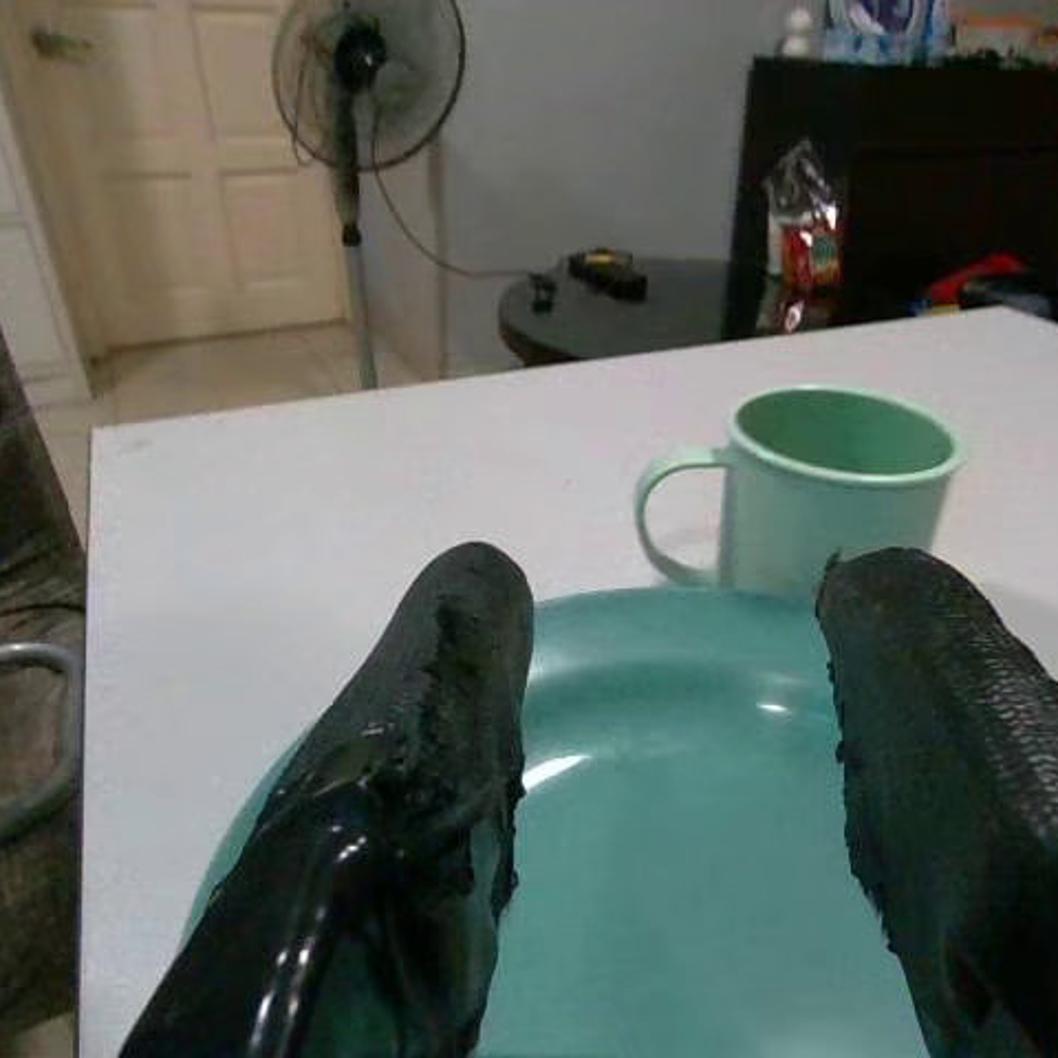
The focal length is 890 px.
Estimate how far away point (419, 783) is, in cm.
6.2
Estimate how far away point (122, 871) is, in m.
0.245
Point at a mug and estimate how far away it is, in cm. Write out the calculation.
Location: (823, 483)
Edge pixels: (647, 472), (940, 507)
Size in pixels = √((940 − 647)² + (507 − 472)²) = 295 px
True size ≈ 10.0 cm
Distance = focal length × true size ÷ size in pixels = 890 × 10.0 ÷ 295 = 30.2 cm
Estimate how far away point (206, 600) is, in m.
0.353
